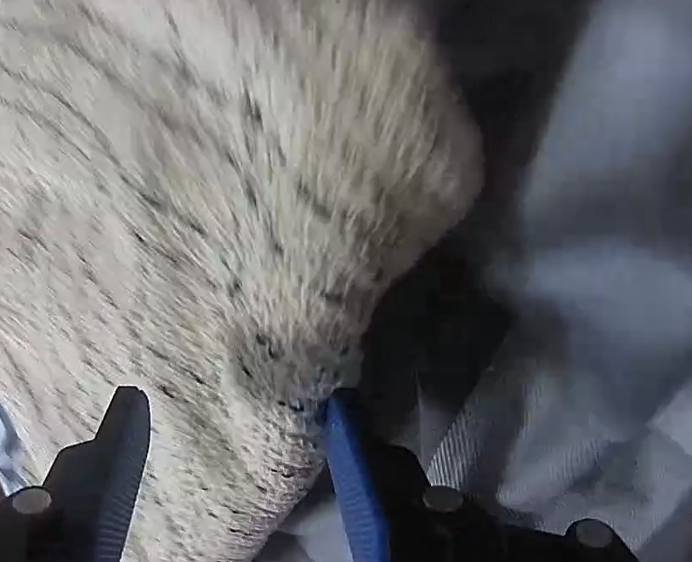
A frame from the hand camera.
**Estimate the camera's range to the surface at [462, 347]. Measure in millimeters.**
122

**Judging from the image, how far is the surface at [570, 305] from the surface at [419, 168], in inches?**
1.7

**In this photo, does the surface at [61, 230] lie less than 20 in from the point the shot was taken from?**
Yes.

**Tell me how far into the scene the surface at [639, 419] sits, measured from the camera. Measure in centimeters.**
9.6

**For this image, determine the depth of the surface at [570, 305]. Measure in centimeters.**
10.2

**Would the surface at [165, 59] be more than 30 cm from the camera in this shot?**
No.

